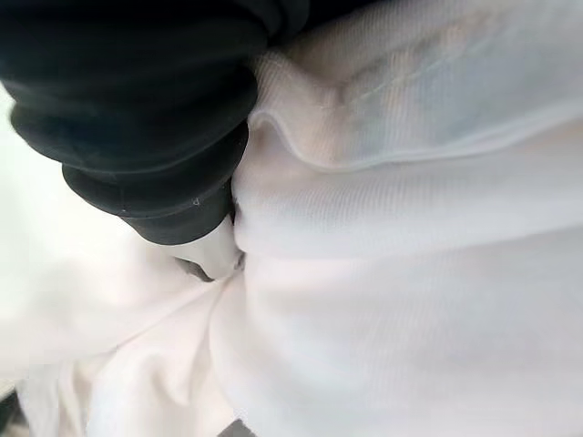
What's the distance from my viewpoint to point (577, 157)? Measure in cm.
Answer: 6.9
Guess how far point (576, 362) is from the lens. Measure in cm.
Answer: 7.8
Guess how far point (561, 46) is from the lens. Measure in cm.
Answer: 6.4
What depth does the camera see point (549, 325) at? Measure in cm.
Answer: 7.8
please estimate depth for point (510, 124)
Measure in cm.
Answer: 7.0
